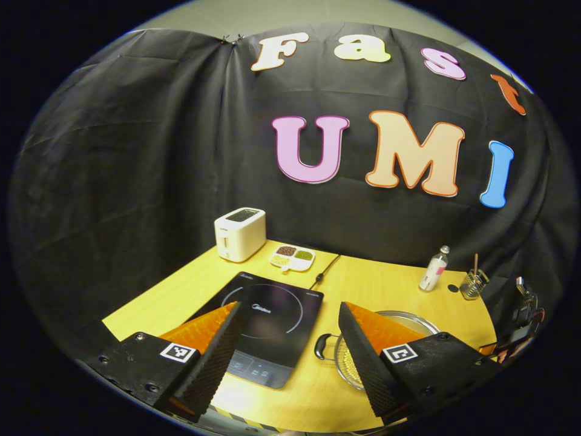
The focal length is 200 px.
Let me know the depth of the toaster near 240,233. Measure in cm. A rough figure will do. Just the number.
63

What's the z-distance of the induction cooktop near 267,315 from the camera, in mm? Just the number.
385

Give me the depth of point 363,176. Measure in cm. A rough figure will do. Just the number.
61

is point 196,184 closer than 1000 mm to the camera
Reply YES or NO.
YES

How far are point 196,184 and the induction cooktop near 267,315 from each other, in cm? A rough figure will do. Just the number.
71

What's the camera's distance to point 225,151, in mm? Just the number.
787

